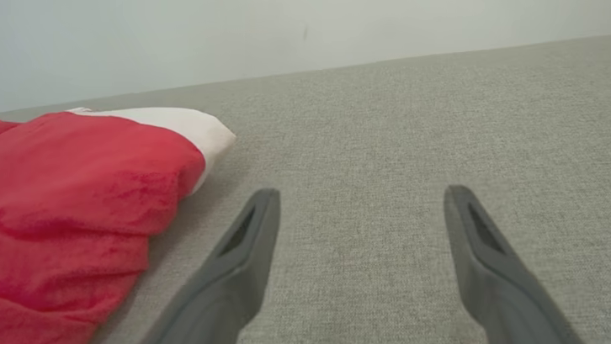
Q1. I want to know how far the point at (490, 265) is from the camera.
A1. 8.0cm

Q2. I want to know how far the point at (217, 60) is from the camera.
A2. 64.9cm

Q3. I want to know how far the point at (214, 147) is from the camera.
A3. 25.3cm

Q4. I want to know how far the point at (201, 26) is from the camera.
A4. 62.5cm

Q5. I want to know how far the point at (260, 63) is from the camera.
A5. 63.8cm

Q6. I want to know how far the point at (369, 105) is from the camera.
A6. 32.9cm

